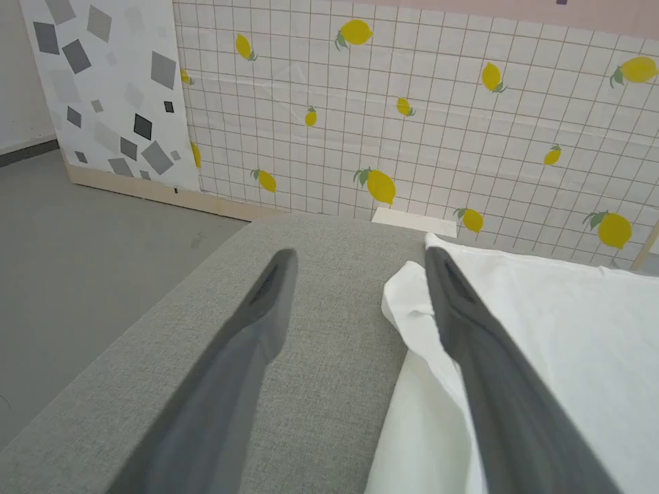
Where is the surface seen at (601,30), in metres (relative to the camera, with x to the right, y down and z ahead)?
(0.542, -0.433, 0.607)

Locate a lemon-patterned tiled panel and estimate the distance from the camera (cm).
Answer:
[458,110], 76.3 cm

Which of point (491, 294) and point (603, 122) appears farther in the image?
point (603, 122)

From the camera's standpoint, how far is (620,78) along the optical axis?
63.6 centimetres

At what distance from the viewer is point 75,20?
92.0 cm

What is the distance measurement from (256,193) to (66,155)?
0.75m

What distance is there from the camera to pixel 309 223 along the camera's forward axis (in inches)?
17.15

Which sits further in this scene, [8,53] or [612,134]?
[8,53]

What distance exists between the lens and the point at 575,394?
0.708ft

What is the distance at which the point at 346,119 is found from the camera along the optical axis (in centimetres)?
85.1

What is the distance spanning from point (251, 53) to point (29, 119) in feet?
4.05

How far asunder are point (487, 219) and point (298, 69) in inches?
24.41

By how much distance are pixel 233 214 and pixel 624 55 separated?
108.3 centimetres

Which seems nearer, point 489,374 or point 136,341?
point 489,374

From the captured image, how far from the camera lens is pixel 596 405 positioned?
0.21 meters

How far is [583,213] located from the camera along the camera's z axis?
0.79 meters

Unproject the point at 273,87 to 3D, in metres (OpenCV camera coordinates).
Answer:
(-0.145, -0.415, 0.865)

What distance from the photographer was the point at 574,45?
0.63m

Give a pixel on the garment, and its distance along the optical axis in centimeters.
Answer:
(596, 357), 24.3 centimeters
